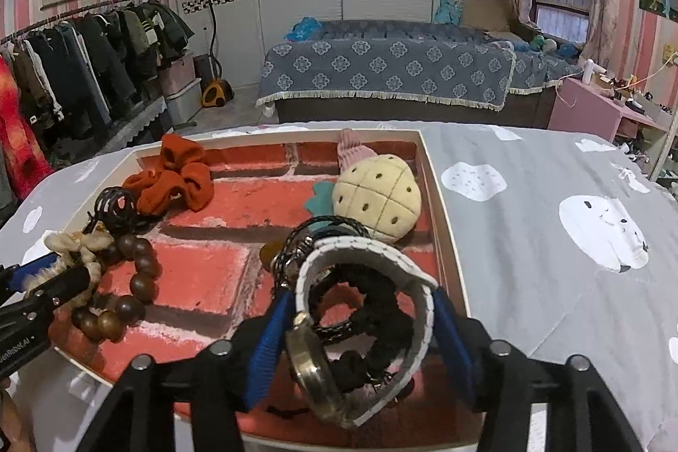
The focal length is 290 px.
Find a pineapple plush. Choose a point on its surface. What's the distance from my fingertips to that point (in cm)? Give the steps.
Where the fingertips would meet: pixel (361, 295), depth ≈ 12.9 cm
Pineapple plush: pixel (377, 193), depth ≈ 17.2 cm
Ahead = object depth - fingertip depth = 17.2 - 12.9 = 4.3 cm
Right of the fingertips ≈ 1.0 cm
Down from the fingertips ≈ -5.0 cm
Distance = √(ahead² + right² + down²) = √(4.3² + 1.0² + (-5.0)²) = 6.7 cm
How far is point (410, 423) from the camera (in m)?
0.107
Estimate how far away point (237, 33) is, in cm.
260.8
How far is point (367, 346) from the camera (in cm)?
13.5
